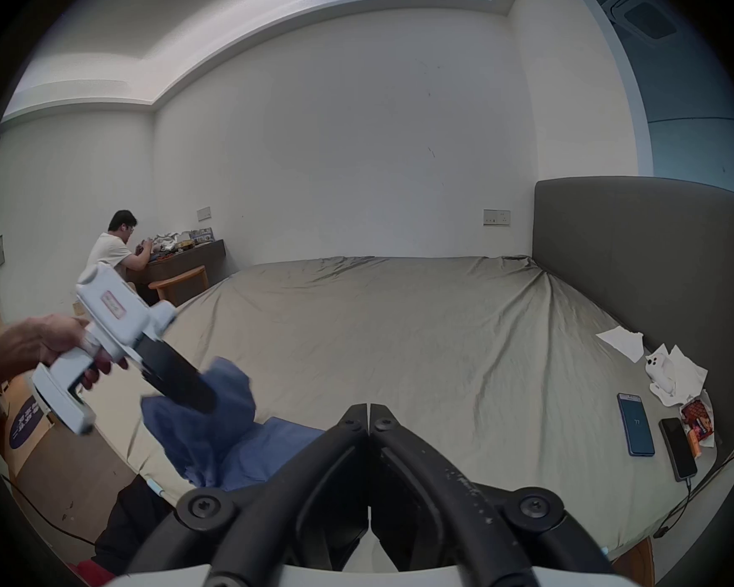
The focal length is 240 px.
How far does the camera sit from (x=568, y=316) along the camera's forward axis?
0.606m

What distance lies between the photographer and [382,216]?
4.669 feet

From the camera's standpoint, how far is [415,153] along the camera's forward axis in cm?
124.2

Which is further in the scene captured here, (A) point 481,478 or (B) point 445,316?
(B) point 445,316

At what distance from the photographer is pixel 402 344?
0.594 metres

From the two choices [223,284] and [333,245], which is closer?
[223,284]

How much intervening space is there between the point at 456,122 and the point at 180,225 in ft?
7.805

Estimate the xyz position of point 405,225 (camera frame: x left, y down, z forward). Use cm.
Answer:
(-23.3, -42.0, 141.5)

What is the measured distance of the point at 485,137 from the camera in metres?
1.111

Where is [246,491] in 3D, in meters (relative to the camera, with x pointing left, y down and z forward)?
(0.036, 0.057, 0.048)

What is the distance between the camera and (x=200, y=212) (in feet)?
5.432

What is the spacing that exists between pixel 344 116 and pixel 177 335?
147.1 cm

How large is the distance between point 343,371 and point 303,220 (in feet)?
4.163

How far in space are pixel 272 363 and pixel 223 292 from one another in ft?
2.745

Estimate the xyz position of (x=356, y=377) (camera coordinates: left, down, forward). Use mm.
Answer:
(22, 181, 492)

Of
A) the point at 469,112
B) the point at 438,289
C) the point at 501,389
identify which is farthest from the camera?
the point at 469,112

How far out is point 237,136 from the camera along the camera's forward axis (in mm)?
1368

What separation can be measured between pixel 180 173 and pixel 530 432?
2.686 metres

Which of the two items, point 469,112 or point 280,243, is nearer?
point 469,112

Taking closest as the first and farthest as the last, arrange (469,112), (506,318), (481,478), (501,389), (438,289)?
(481,478)
(501,389)
(506,318)
(438,289)
(469,112)

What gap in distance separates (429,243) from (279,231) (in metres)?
1.030

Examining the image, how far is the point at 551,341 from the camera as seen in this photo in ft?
1.664

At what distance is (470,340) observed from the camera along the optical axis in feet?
1.882
